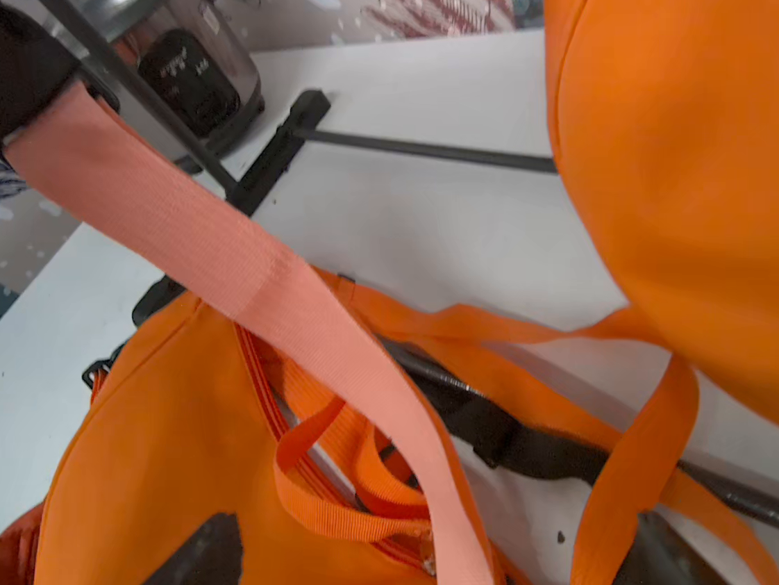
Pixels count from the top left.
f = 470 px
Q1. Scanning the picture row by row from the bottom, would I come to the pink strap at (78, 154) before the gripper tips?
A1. no

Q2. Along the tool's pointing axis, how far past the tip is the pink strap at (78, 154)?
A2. 112 millimeters

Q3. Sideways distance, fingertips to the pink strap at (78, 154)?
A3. 135 millimeters left

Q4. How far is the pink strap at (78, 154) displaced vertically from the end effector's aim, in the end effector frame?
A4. 45 millimeters up

